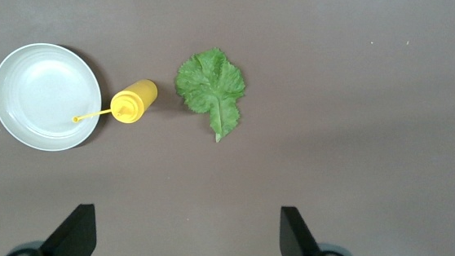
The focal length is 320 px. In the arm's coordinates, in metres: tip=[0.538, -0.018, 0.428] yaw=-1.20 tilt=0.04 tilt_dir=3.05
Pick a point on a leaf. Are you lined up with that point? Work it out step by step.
Leaf: pixel (210, 85)
Where the gripper would land: (207, 97)
Gap right in the image ≈ 0.005 m
Gap up in the image ≈ 0.022 m
Image right, in the arm's axes = (cos(yaw), sin(yaw)) = (cos(-1.20), sin(-1.20)) = (0.362, -0.932)
Image up, in the arm's axes = (-sin(yaw), cos(yaw)) = (0.932, 0.362)
Move = gap right × image right + gap up × image up = 0.005 × (0.362, -0.932) + 0.022 × (0.932, 0.362) = (0.022, 0.003) m
Target = tip + move = (0.538, -0.018) + (0.022, 0.003) = (0.560, -0.015) m
Distance to move = √(0.022² + 0.003²) = 0.022 m
Lined up (within 0.02 m)? 0.022 ≥ 0.02, so no
